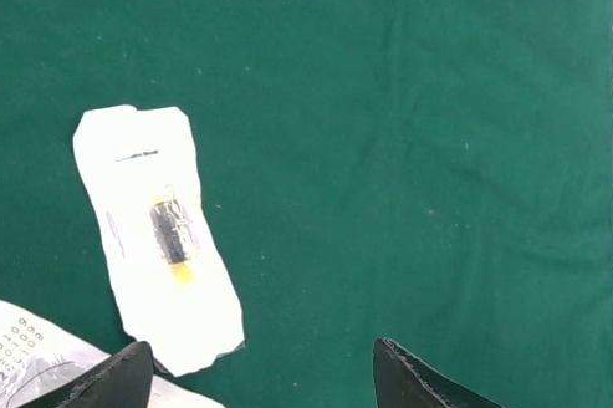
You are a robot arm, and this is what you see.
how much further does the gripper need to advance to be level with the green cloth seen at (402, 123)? 18.3 centimetres
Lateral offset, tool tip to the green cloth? right 7.8 centimetres
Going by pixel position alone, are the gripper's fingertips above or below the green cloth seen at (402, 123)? below
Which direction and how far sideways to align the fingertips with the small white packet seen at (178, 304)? left 4.0 centimetres
